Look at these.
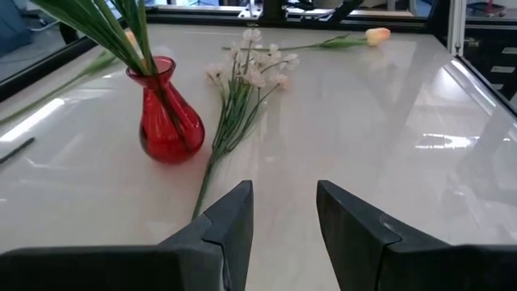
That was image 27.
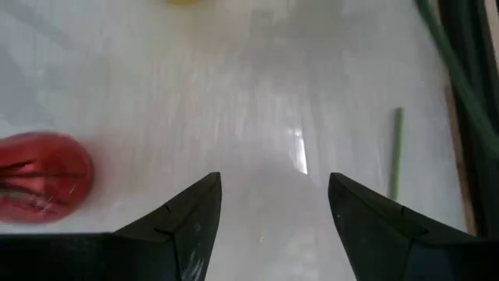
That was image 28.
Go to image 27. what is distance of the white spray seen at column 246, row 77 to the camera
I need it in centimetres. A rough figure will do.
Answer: 37 cm
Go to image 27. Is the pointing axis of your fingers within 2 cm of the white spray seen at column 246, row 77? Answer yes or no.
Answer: no
